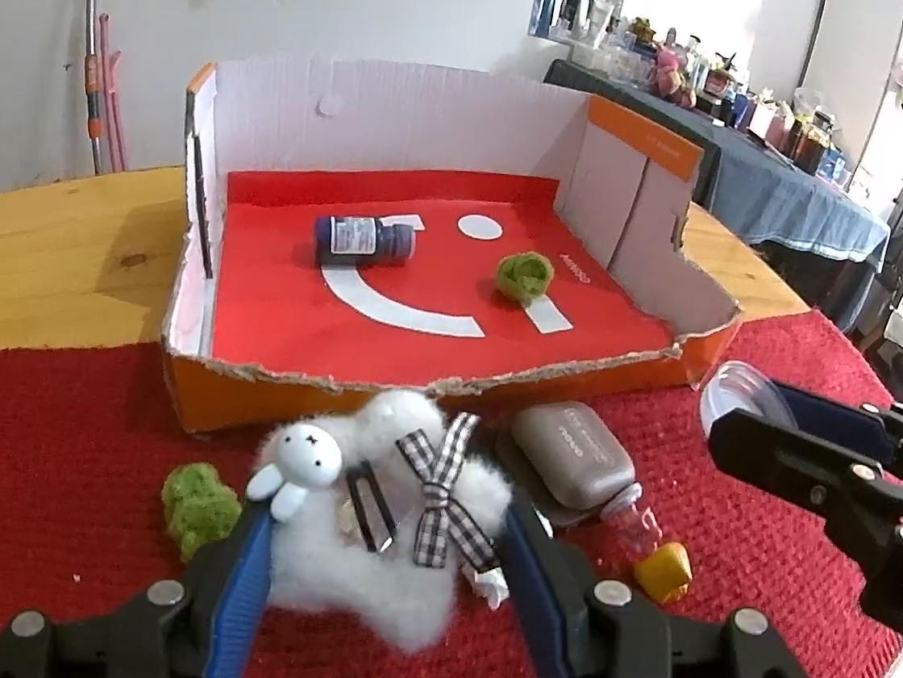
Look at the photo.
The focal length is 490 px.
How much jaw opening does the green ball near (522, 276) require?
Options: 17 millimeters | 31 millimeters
31 millimeters
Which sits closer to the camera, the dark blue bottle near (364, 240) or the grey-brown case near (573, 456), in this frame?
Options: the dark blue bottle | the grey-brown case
the grey-brown case
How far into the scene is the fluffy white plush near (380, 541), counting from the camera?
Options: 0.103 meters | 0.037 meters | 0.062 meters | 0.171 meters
0.103 meters
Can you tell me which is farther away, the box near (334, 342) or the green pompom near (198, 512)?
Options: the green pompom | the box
the box
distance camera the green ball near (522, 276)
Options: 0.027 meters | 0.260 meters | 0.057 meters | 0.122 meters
0.260 meters
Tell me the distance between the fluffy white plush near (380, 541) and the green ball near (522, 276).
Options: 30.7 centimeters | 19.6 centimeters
19.6 centimeters
